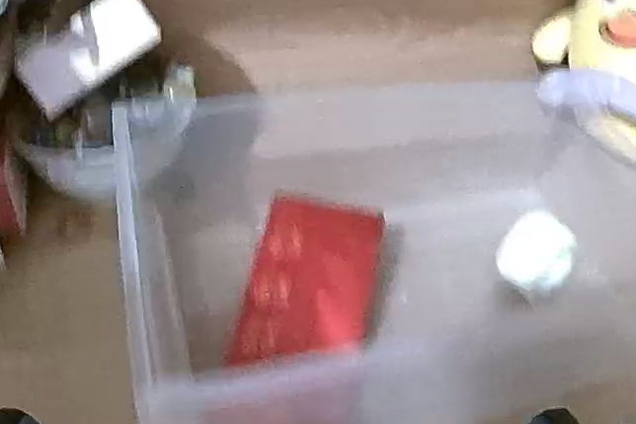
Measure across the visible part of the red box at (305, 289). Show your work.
Real span: about 5.6 cm
Edges: (248, 277), (371, 303)
Span in the image = sqrt((371 - 248)^2 + (303 - 277)^2) = 126 px
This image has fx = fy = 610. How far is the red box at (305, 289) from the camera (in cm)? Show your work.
Depth = focal length * real span / span in the image = 610 * 5.6 / 126 = 27.1 cm
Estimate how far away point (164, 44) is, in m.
0.369
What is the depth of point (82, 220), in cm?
32.9
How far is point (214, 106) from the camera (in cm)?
28.0
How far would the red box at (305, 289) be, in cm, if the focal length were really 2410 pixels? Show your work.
Depth = focal length * real span / span in the image = 2410 * 5.6 / 126 = 107.1 cm
